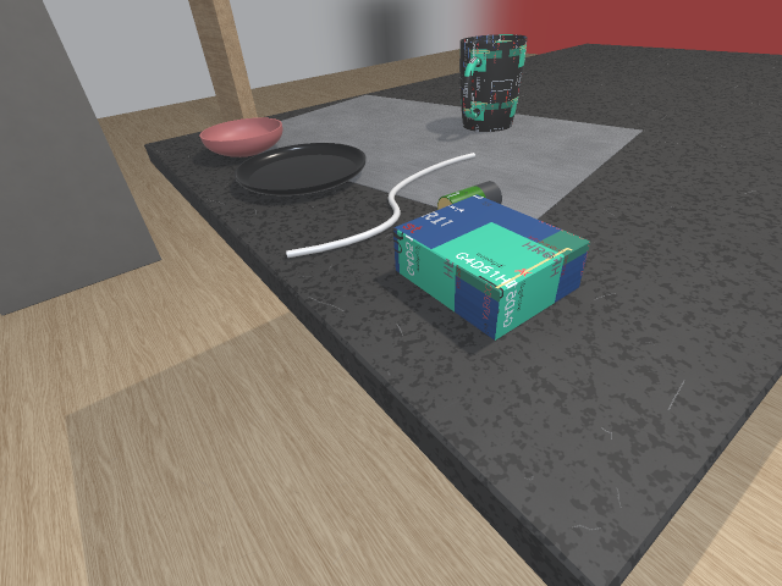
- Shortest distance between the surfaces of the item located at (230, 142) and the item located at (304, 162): 16 mm
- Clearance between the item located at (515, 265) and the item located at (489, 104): 245 mm
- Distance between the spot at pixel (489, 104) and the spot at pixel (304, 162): 245 mm
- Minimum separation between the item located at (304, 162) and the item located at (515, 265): 151 mm
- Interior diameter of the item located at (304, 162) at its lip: 141 mm
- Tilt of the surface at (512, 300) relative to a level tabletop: 90 degrees
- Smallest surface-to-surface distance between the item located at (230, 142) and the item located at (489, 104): 230 mm
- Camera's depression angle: 37 degrees
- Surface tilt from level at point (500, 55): 89 degrees
